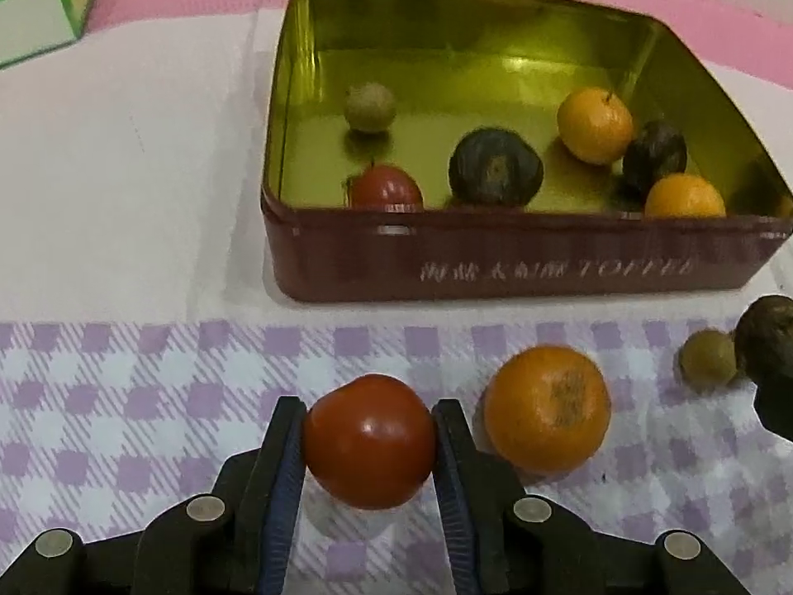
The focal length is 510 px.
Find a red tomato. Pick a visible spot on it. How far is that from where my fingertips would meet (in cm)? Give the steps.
Where the fingertips would meet: at (365, 412), depth ≈ 13.1 cm
Red tomato: at (368, 438), depth ≈ 10.2 cm
Ahead = object depth - fingertip depth = 10.2 - 13.1 = -2.9 cm
Right of the fingertips ≈ 0.1 cm
Down from the fingertips ≈ -0.2 cm
Total distance = sqrt(ahead^2 + right^2 + down^2) = sqrt((-2.9)^2 + 0.1^2 + (-0.2)^2) = 2.9 cm
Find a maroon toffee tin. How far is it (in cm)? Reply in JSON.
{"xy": [529, 263], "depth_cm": 17.4}
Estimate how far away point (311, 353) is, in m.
0.18
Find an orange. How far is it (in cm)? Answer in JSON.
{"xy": [548, 407], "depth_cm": 13.9}
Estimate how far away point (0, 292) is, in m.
0.19
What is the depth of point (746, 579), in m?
0.13
